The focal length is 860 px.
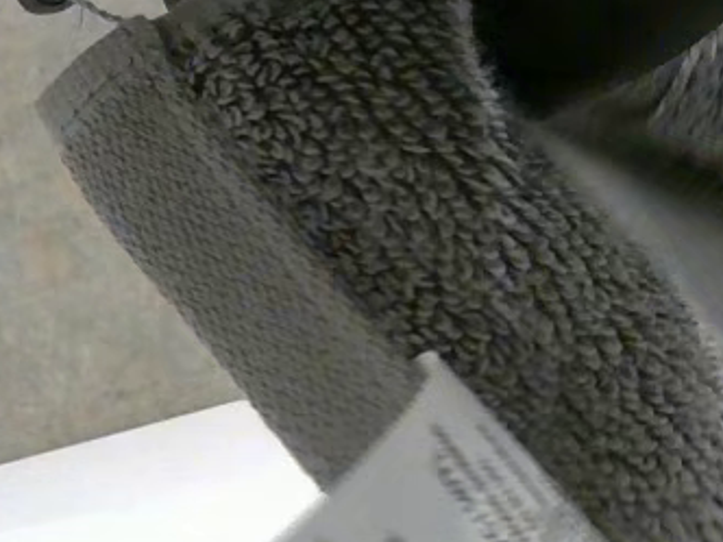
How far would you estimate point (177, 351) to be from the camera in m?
0.684

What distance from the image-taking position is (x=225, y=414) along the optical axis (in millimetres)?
677

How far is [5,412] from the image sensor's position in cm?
64.8

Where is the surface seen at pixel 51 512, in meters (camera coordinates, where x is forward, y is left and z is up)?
(0.531, 0.196, -0.153)

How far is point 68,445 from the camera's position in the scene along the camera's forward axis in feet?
2.174

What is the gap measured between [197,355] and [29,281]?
0.144 metres

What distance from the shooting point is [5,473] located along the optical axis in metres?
0.626

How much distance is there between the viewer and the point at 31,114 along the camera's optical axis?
0.627 metres

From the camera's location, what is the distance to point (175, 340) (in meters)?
0.683

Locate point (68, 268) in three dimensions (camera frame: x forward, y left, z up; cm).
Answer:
(64.9, 22.7, 0.2)

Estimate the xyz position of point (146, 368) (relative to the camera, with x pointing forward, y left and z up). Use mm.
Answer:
(677, 172, -78)

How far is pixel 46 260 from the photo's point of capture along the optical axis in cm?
64.4

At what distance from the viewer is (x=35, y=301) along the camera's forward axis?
64.5cm
